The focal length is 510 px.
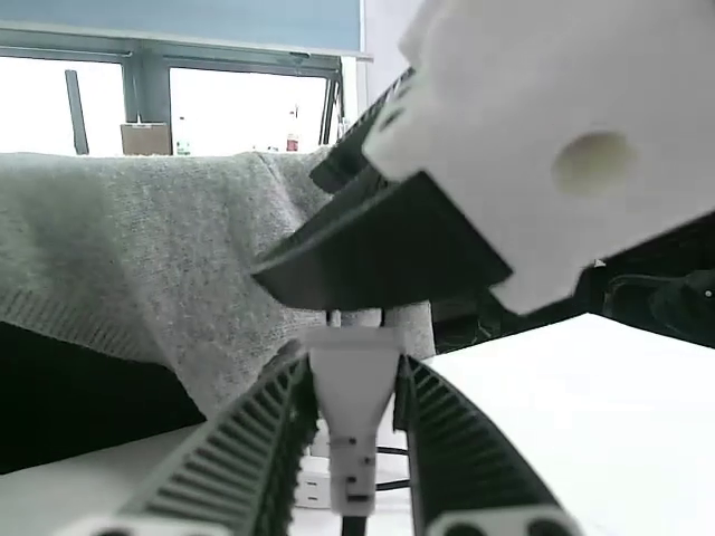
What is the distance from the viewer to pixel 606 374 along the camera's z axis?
51.7 centimetres

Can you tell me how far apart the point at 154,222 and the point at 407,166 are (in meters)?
0.318

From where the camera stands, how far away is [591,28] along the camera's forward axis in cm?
7.4

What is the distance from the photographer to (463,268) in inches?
3.69

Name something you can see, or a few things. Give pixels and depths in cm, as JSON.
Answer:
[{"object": "white two-prong plug", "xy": [354, 417], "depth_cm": 12.0}]

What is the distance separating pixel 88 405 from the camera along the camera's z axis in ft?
1.545

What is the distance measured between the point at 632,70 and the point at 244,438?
0.088 meters

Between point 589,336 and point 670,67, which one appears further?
point 589,336

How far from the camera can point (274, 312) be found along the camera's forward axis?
373 mm

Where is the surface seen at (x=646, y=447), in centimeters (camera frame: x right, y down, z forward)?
(23.0, 14.2, 39.1)

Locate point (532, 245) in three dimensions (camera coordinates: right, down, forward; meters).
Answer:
(0.033, -0.003, 0.090)

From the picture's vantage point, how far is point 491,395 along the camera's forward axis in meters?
0.475

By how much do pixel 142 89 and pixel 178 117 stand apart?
0.175m

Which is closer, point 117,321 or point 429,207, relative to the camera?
point 429,207

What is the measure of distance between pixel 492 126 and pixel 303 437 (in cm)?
7.2

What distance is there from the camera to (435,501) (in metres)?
0.081

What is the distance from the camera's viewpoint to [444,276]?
9.7 centimetres

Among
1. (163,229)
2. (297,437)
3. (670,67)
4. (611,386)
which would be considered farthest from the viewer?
(611,386)
